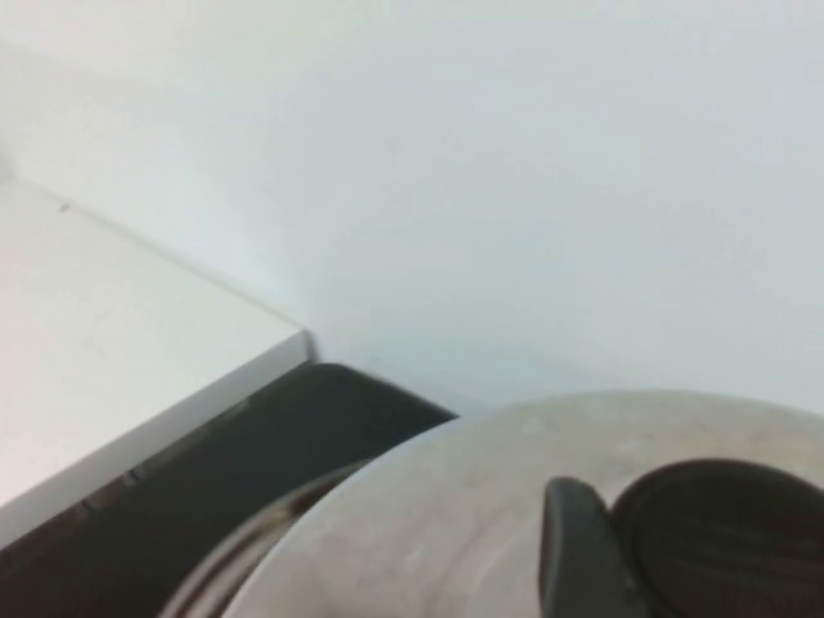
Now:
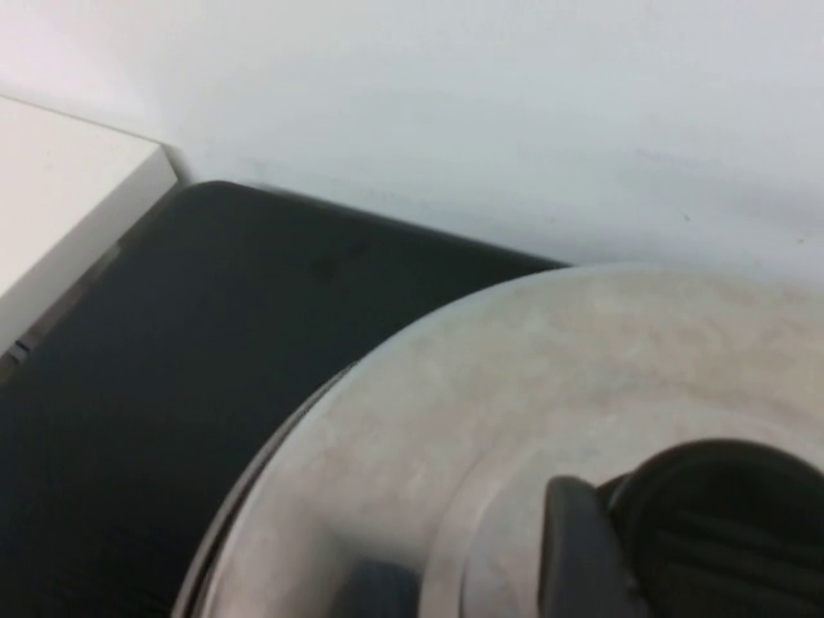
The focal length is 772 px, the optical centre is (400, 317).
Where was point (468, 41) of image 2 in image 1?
[538, 296]
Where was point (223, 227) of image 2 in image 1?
[332, 398]
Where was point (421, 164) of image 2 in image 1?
[494, 379]
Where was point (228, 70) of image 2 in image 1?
[365, 284]
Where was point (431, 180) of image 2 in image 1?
[500, 394]
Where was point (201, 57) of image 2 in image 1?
[348, 272]
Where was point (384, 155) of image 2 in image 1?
[467, 367]
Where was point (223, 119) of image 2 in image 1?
[353, 318]
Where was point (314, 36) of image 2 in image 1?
[431, 272]
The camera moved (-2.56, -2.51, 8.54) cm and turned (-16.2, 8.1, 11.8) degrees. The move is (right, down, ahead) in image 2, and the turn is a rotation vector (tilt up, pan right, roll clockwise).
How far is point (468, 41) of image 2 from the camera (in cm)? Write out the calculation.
In image 1: (538, 296)
Lens distortion: small
Without the rotation = (538, 296) rotated by (16.2, -8.1, -11.8) degrees = (401, 55)
Disparity in x = 401 - 468 = -67 px
Pixels from centre = 401 - 400 = 1 px
Depth = (focal length * move right - pixels from centre * move ahead) / disparity = (772 * (-2.56) - 1 * 8.54) / (-67) = (-1976.32 - 8.54) / (-67) = -1984.86 / (-67) = 29.6 cm
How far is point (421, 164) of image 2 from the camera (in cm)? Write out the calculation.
In image 1: (494, 379)
Lens distortion: small
Without the rotation = (494, 379) rotated by (16.2, -8.1, -11.8) degrees = (373, 150)
Disparity in x = 373 - 421 = -48 px
Pixels from centre = 373 - 400 = -27 px
Depth = (focal length * move right - pixels from centre * move ahead) / disparity = (772 * (-2.56) - (-27) * 8.54) / (-48) = (-1976.32 - (-230.58)) / (-48) = -1745.74 / (-48) = 36.4 cm
